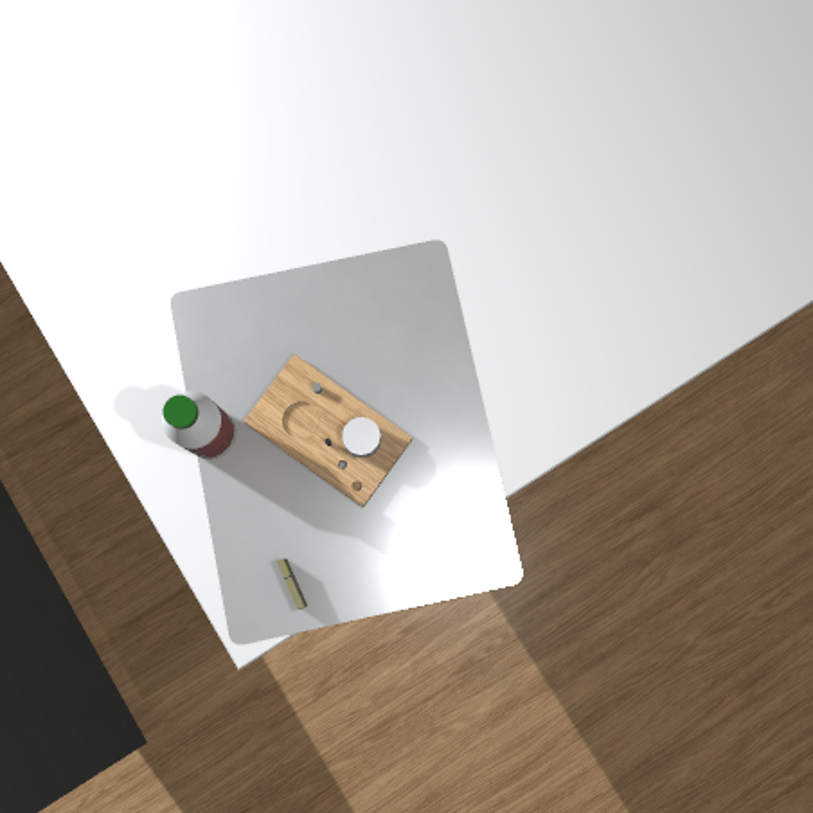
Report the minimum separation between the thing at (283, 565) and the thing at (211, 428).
about 126 millimetres
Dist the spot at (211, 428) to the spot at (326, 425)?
about 138 millimetres
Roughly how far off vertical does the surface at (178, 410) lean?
about 90°
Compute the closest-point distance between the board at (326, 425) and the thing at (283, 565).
about 88 millimetres
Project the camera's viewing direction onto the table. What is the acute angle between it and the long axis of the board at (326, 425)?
about 54°
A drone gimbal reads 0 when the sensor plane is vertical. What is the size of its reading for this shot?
about 80°
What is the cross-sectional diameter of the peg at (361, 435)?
about 38 millimetres
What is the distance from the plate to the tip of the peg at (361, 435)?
about 29 millimetres
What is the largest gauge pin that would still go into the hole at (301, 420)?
about 39 millimetres
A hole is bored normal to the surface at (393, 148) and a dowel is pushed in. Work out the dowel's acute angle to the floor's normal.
about 0°
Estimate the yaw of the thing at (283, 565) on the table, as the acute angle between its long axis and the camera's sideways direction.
about 65°
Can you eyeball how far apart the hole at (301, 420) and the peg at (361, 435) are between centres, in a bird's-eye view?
about 68 millimetres
